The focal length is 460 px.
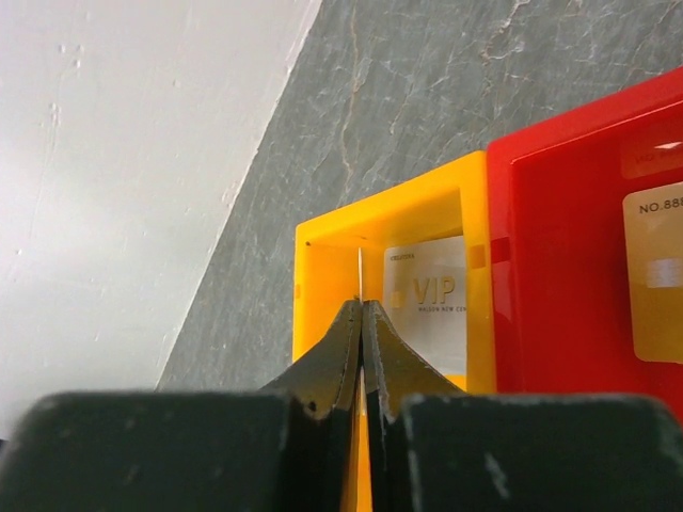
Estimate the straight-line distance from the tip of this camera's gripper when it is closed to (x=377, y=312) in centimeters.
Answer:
2.1

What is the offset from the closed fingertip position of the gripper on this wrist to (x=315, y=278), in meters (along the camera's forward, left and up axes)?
(0.079, 0.020, 0.006)

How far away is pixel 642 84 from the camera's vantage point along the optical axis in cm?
10.4

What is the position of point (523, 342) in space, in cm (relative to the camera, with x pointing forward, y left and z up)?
(12.3, -5.0, -2.4)

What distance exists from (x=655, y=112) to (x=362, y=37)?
0.294 m

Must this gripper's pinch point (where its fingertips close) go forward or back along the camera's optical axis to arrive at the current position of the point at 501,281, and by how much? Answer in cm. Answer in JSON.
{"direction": "back", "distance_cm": 1.9}

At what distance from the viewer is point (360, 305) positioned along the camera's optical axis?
138 millimetres

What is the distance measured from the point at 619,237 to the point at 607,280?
15 mm

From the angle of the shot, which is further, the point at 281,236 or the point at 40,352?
the point at 40,352

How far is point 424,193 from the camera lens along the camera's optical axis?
16.3cm

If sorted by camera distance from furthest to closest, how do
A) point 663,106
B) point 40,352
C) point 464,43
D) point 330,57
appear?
1. point 40,352
2. point 330,57
3. point 464,43
4. point 663,106

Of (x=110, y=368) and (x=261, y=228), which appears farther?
(x=110, y=368)

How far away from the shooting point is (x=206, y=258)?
0.592 meters

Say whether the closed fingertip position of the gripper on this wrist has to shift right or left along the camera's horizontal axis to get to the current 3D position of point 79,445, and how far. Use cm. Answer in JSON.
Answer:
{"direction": "left", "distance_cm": 2.5}

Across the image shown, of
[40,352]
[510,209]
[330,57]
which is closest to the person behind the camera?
[510,209]

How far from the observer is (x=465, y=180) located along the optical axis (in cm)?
14.7

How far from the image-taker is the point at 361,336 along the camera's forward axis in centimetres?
11.1

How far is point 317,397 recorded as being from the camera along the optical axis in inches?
2.94

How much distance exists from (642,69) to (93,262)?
55.3cm

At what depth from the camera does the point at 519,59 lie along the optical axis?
230 mm

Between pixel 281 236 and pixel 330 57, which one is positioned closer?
pixel 330 57

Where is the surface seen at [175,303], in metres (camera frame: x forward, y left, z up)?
(0.627, 0.221, -0.064)

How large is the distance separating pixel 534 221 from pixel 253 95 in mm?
395

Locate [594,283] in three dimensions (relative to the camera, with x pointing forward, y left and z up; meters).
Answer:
(0.144, -0.082, -0.009)

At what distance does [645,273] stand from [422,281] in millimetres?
98

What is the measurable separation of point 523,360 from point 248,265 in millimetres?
392

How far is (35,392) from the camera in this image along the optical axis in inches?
25.76
